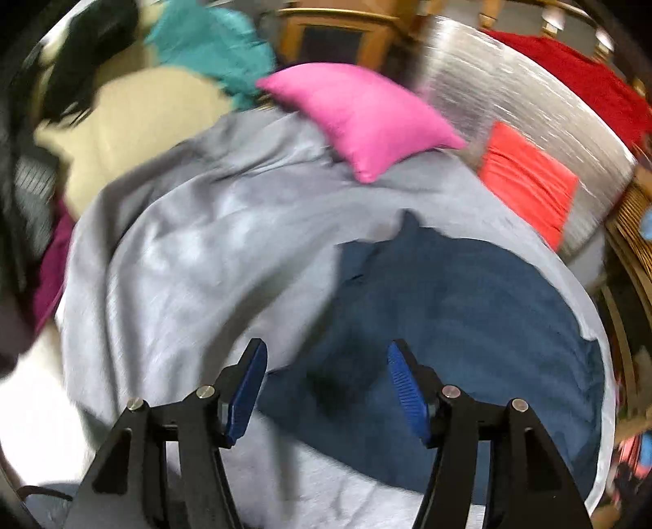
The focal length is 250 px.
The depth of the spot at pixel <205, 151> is 40.3 centimeters.
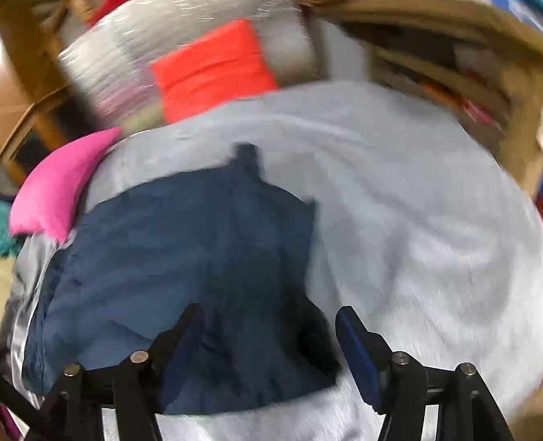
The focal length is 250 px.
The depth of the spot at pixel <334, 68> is 87.4 centimeters.
